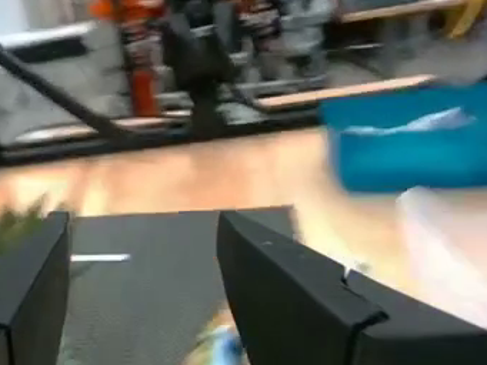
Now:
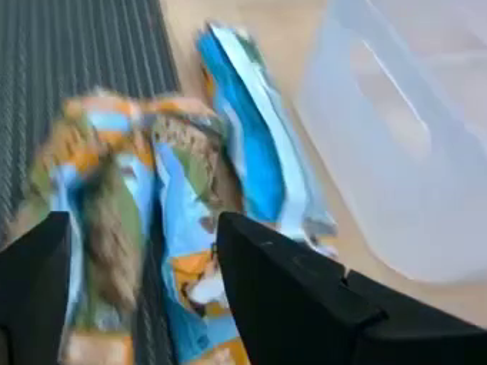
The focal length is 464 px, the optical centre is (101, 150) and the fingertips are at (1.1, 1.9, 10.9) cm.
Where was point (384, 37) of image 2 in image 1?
[440, 247]
